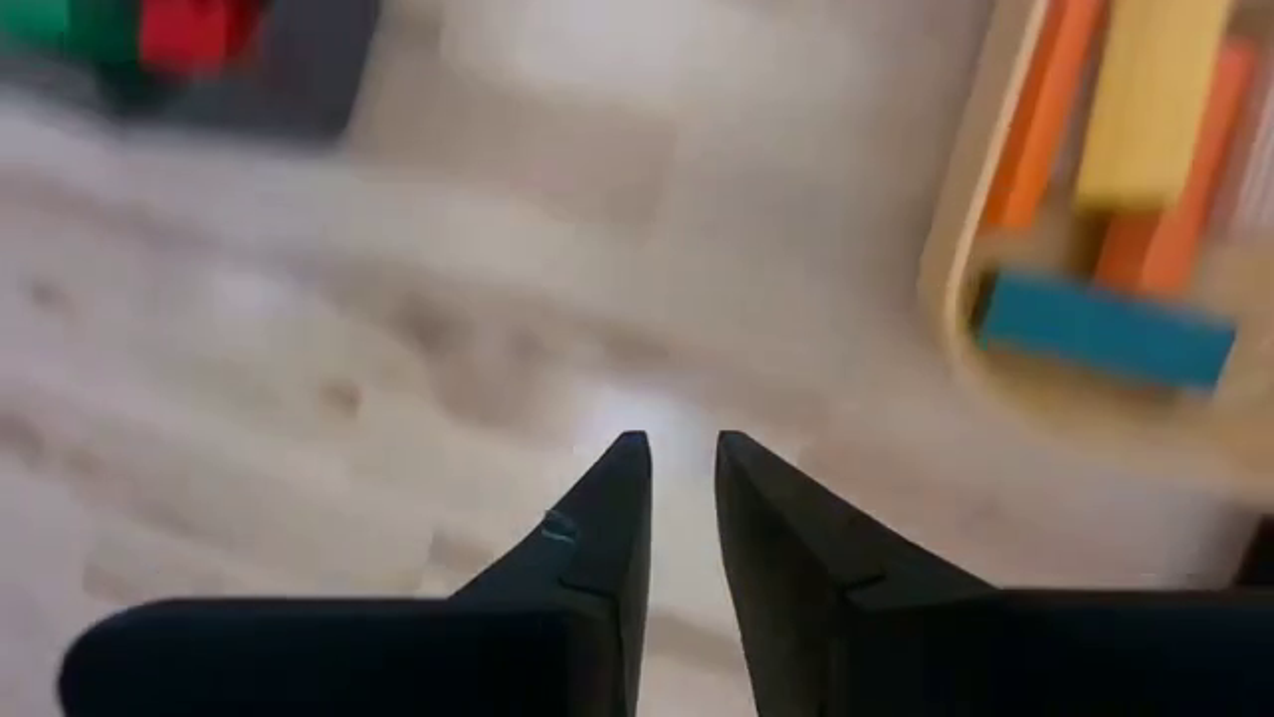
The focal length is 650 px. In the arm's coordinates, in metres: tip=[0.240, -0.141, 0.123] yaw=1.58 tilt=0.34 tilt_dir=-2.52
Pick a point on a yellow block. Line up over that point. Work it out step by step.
Yellow block: at (1165, 36)
Where the gripper would land: (737, 378)
Offset right in the image ≈ 0.122 m
Offset up in the image ≈ 0.105 m
Image right, in the arm's axes = (cos(yaw), sin(yaw)) = (cos(1.58), sin(1.58)) = (-0.009, 1.000)
Image up, in the arm's axes = (-sin(yaw), cos(yaw)) = (-1.000, -0.009)
Move = offset right · image right + offset up · image up = 0.122 · (-0.009, 1.000) + 0.105 · (-1.000, -0.009) = (-0.106, 0.121) m
New position = tip + move = (0.240, -0.141) + (-0.106, 0.121) = (0.134, -0.020) m
Distance to move = √((-0.106)² + 0.121²) = 0.161 m
Lined up to begin with (within 0.02 m)? 0.161 ≥ 0.02, so no
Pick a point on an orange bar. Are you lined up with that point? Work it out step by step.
Orange bar: at (1151, 239)
Where the gripper would land: (737, 378)
Offset right in the image ≈ 0.126 m
Offset up in the image ≈ 0.048 m
Image right, in the arm's axes = (cos(yaw), sin(yaw)) = (cos(1.58), sin(1.58)) = (-0.009, 1.000)
Image up, in the arm's axes = (-sin(yaw), cos(yaw)) = (-1.000, -0.009)
Move = offset right · image right + offset up · image up = 0.126 · (-0.009, 1.000) + 0.048 · (-1.000, -0.009) = (-0.049, 0.126) m
New position = tip + move = (0.240, -0.141) + (-0.049, 0.126) = (0.191, -0.015) m
Distance to move = √((-0.049)² + 0.126²) = 0.135 m
Lined up (within 0.02 m)? 0.135 ≥ 0.02, so no
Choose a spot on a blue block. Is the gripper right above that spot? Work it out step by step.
Blue block: at (1151, 341)
Where the gripper would land: (737, 378)
Offset right in the image ≈ 0.132 m
Offset up in the image ≈ 0.016 m
Image right, in the arm's axes = (cos(yaw), sin(yaw)) = (cos(1.58), sin(1.58)) = (-0.009, 1.000)
Image up, in the arm's axes = (-sin(yaw), cos(yaw)) = (-1.000, -0.009)
Move = offset right · image right + offset up · image up = 0.132 · (-0.009, 1.000) + 0.016 · (-1.000, -0.009) = (-0.017, 0.132) m
New position = tip + move = (0.240, -0.141) + (-0.017, 0.132) = (0.223, -0.009) m
Distance to move = √((-0.017)² + 0.132²) = 0.133 m
Lined up (within 0.02 m)? 0.133 ≥ 0.02, so no
